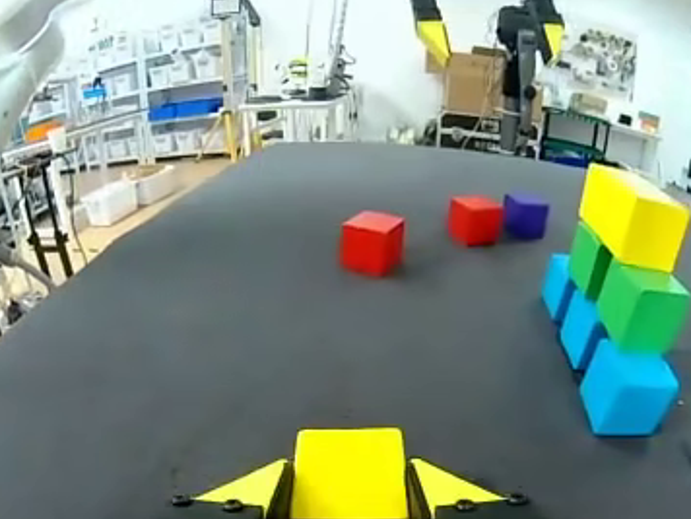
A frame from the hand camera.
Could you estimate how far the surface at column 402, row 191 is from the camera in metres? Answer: 0.424 m
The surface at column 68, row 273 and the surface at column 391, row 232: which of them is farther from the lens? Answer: The surface at column 68, row 273
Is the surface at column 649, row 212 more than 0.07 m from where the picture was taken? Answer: Yes
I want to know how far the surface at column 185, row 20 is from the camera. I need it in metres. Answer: 3.749 m
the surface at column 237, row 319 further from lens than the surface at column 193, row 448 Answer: Yes
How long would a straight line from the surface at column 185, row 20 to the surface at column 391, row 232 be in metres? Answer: 4.760 m
